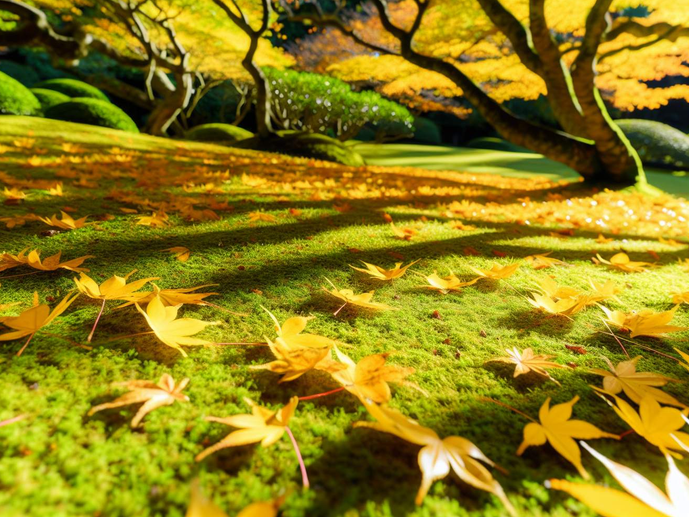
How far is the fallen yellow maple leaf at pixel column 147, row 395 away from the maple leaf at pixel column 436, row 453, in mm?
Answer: 135 mm
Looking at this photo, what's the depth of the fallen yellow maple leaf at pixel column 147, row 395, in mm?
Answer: 222 mm
